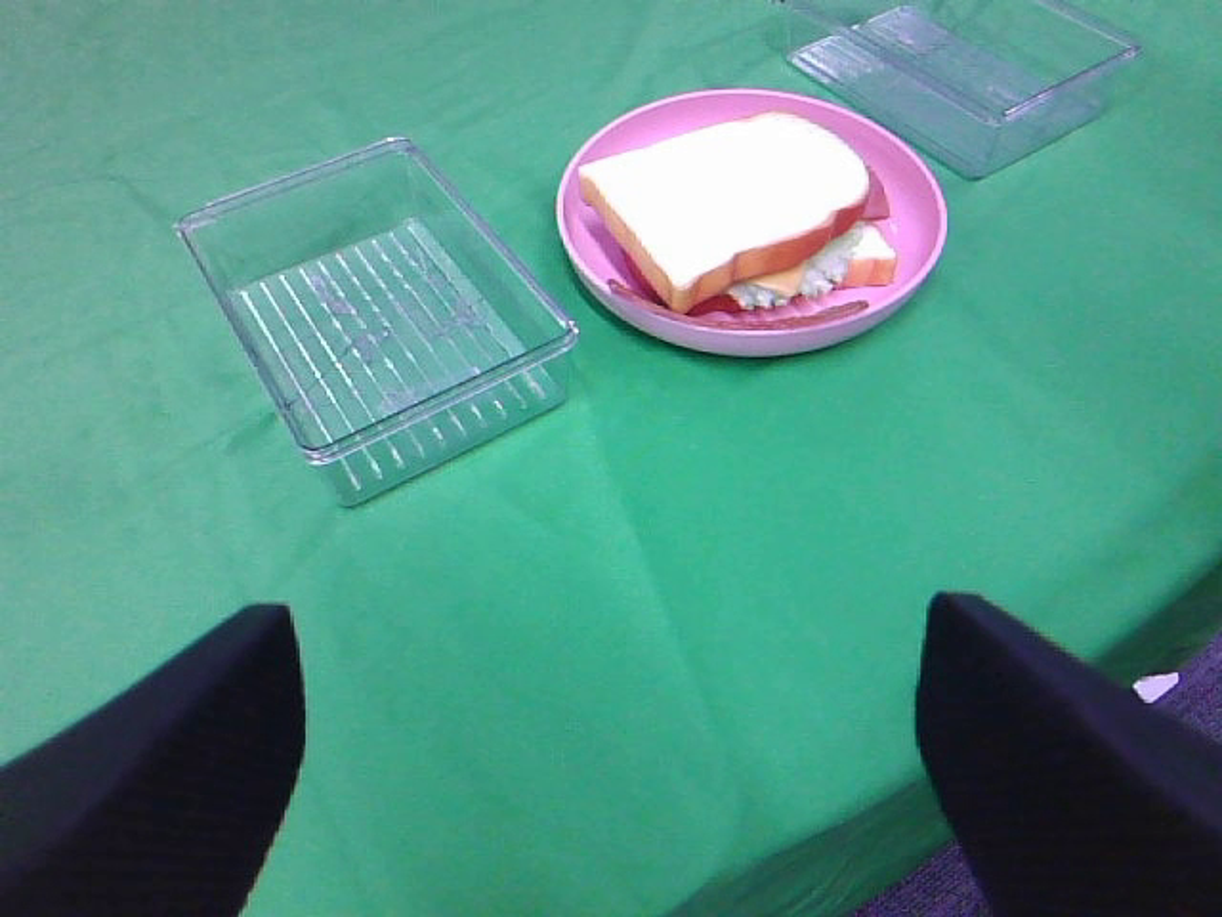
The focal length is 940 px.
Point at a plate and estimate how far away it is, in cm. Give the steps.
Location: (837, 316)
Opposite edges: (558, 222), (946, 222)
Size in the image = 946 − 558 = 388 px
Real size ≈ 20.6 cm
Depth = focal length × real size ÷ size in the image = 940 × 20.6 ÷ 388 = 49.9 cm
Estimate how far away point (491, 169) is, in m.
0.59
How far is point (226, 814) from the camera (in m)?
0.10
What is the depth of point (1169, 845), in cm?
7.2
